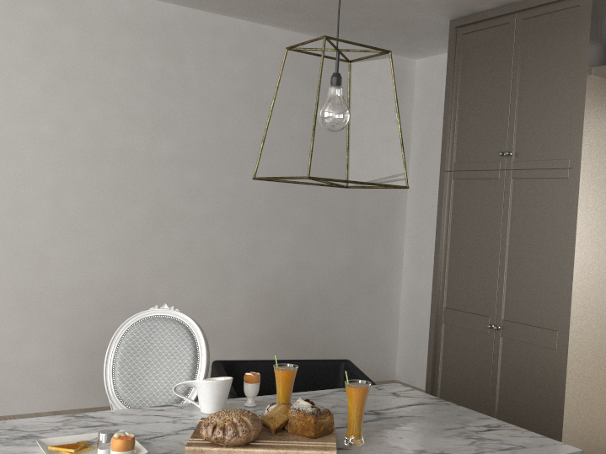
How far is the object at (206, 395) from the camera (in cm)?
219.7
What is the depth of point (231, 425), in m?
1.81
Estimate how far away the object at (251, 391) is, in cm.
229.8
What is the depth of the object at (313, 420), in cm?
195.3
